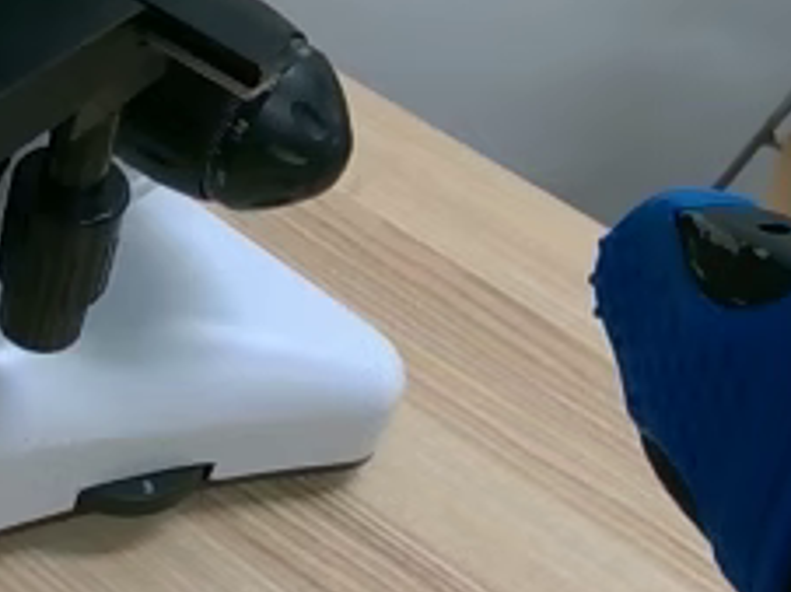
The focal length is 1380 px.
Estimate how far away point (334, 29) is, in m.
1.440
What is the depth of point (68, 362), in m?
0.371
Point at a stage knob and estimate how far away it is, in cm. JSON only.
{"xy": [64, 236], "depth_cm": 30.8}
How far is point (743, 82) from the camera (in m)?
1.392
